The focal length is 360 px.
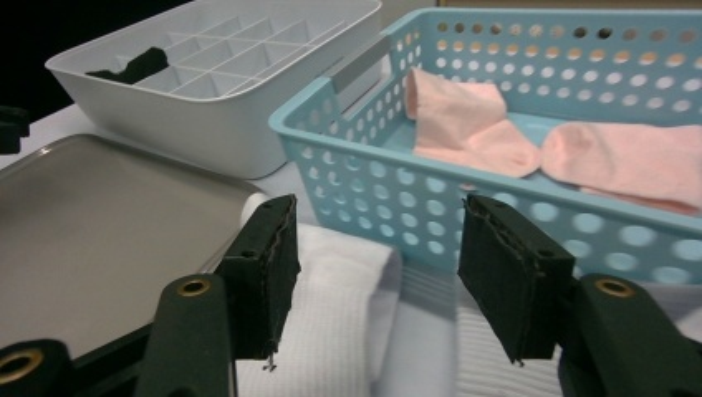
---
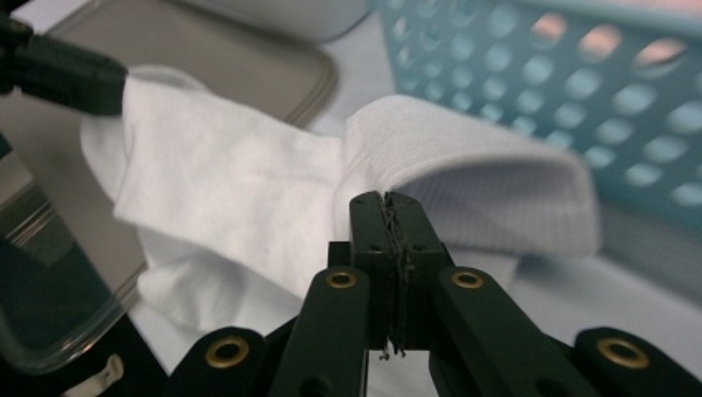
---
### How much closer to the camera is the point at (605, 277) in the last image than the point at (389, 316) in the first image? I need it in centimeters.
5.6

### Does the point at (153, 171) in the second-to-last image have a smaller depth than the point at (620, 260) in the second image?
no

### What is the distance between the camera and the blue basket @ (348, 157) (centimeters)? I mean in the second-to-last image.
18.3

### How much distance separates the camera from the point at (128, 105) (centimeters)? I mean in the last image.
17.4

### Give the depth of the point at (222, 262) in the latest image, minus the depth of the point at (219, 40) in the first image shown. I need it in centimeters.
-26.8

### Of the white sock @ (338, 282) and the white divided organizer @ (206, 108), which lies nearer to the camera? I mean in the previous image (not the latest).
white sock

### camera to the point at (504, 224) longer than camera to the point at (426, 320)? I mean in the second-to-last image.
no

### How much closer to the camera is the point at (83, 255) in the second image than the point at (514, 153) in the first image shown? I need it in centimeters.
7.1

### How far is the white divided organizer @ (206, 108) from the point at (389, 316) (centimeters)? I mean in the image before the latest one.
18.6

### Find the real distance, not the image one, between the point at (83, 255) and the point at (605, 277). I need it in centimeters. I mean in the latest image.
25.0

